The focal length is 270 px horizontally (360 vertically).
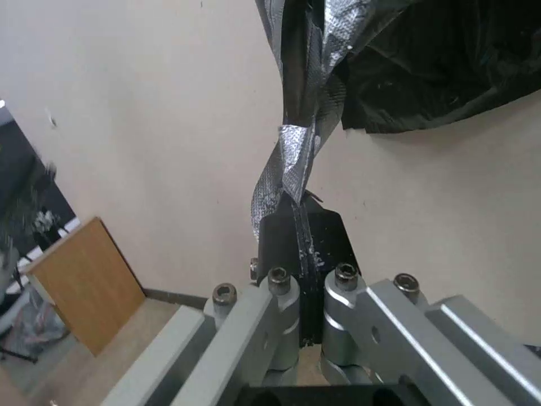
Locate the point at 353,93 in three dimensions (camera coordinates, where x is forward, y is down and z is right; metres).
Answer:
(0.403, -0.121, 0.121)

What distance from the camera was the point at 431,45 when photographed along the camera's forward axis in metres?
0.30

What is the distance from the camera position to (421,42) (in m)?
0.30

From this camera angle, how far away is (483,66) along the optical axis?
0.29 m

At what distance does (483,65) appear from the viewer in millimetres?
288

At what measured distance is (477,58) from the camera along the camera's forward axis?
28.7cm

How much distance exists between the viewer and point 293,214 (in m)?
0.14

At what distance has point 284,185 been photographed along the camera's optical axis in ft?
0.49

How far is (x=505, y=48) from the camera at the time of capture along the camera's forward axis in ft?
0.90

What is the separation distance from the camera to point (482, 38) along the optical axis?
0.28 meters

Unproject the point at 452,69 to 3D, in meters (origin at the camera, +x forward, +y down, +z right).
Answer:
(0.303, -0.112, 0.204)
